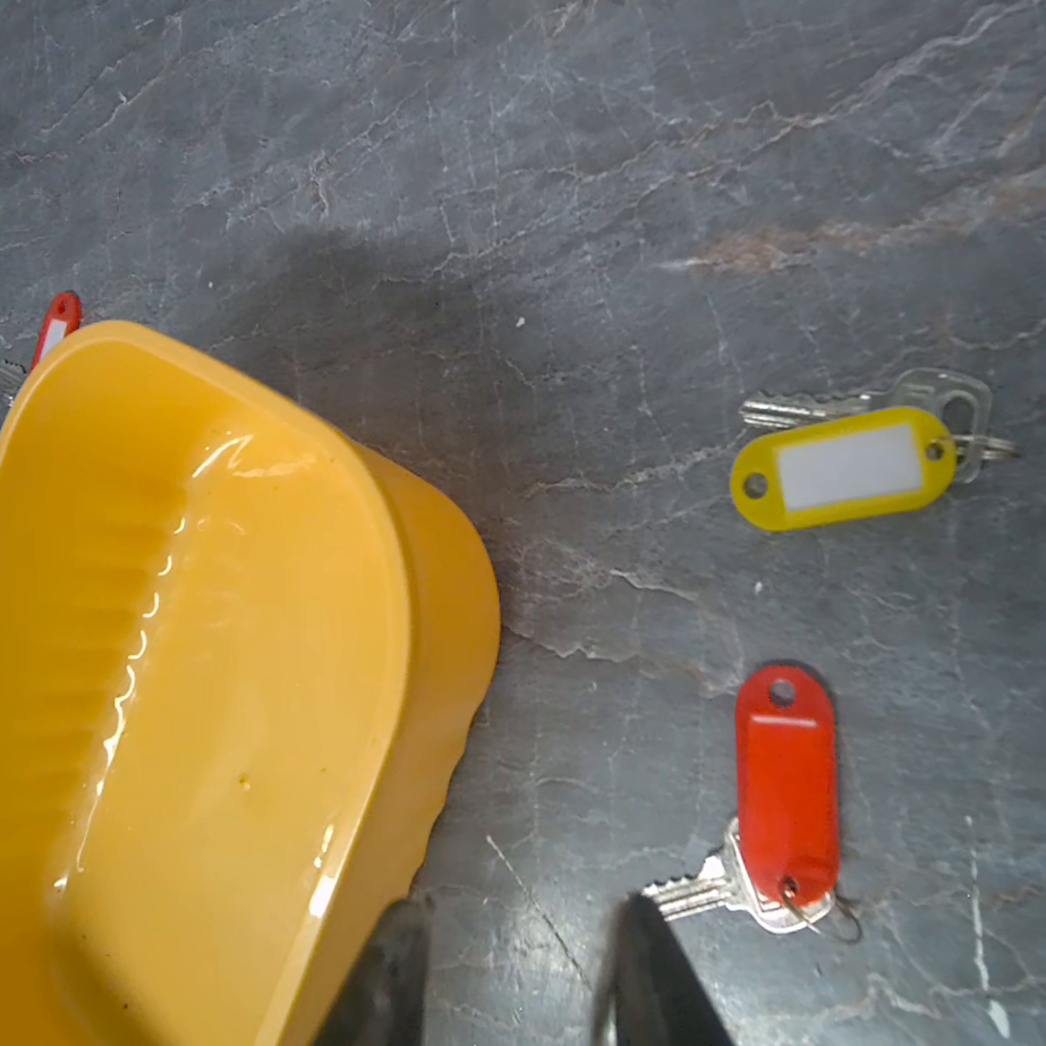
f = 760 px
Operator: Camera-to-red-tagged key @ (785, 709) range?
Robot: 7.1 inches.
Operator: How wide is the red-tagged key @ (785, 709), for grasping purposes?
Robot: 0.9 inches.
